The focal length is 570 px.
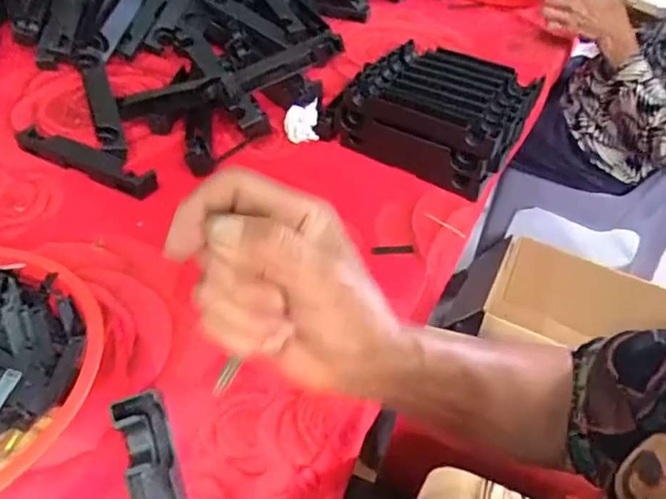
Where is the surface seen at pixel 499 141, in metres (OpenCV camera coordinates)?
(0.185, -0.120, 0.627)

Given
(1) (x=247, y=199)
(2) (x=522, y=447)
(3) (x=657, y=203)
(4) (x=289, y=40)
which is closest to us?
(1) (x=247, y=199)

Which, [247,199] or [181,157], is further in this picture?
[181,157]

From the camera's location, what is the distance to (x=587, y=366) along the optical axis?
1.170 feet

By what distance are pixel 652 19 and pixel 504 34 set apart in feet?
0.882

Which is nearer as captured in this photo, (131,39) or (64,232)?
(64,232)

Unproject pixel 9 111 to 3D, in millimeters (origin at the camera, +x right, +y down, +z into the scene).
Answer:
(-441, -188, 781)

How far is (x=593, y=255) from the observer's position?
3.669 feet

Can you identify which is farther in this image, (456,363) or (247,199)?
(456,363)

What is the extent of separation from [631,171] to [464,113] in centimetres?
45.2

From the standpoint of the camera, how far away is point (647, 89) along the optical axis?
84.6 centimetres

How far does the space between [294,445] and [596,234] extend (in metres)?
0.840

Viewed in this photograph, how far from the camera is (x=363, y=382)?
10.53 inches

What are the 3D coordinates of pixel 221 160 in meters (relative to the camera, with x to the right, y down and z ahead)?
(-0.136, -0.109, 0.697)

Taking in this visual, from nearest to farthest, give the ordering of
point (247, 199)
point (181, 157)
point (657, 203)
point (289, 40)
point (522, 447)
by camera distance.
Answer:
point (247, 199) → point (522, 447) → point (181, 157) → point (289, 40) → point (657, 203)

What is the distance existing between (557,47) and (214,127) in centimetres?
63.3

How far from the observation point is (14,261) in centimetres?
46.8

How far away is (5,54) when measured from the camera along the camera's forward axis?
2.938 ft

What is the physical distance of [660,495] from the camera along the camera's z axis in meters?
0.246

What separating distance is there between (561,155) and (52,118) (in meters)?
0.830

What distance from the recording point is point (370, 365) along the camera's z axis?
0.257 m

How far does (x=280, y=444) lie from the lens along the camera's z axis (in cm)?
43.4

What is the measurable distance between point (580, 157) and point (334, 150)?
50.5 cm
